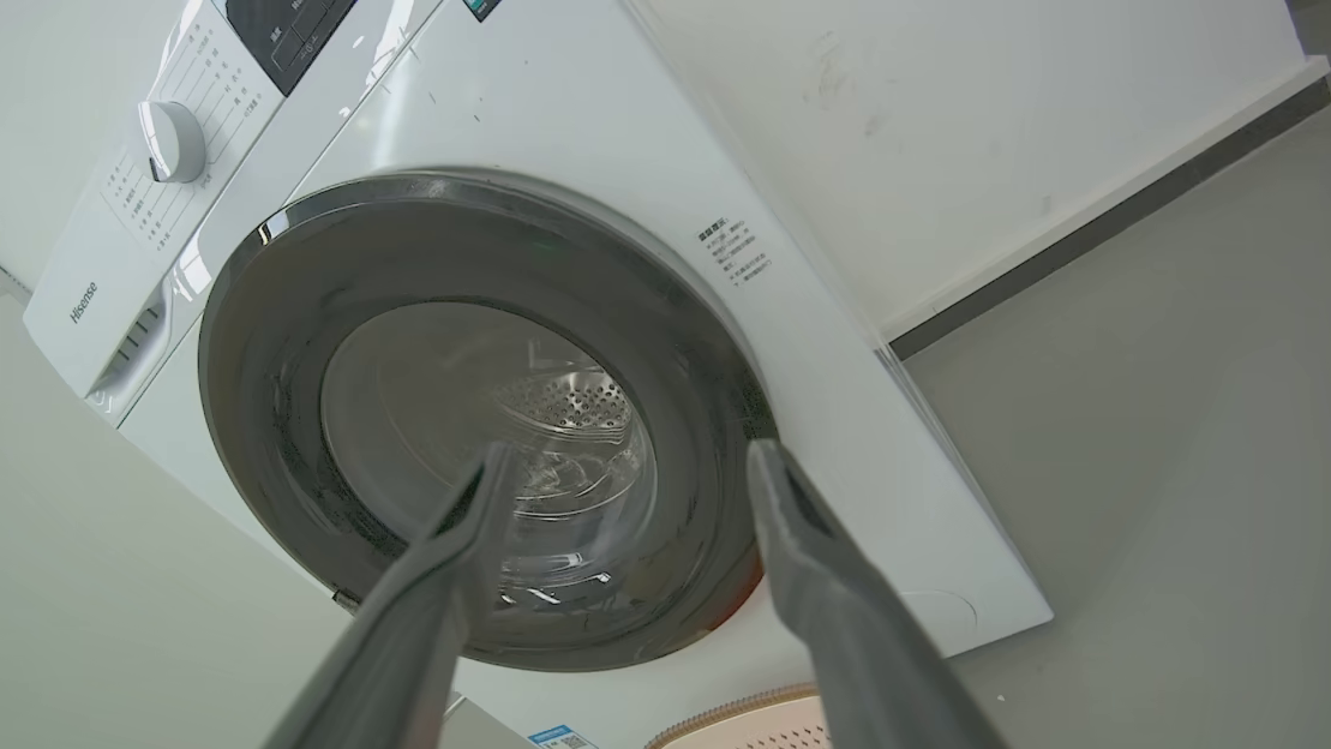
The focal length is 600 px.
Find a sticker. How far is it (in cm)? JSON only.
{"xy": [726, 238], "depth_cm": 40.1}
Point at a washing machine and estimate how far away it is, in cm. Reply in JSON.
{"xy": [427, 247], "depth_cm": 38.8}
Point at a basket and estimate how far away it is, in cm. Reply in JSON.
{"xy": [748, 748], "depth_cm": 60.5}
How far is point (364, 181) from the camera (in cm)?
36.5
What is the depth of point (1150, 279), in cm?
79.5
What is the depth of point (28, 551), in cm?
101.2
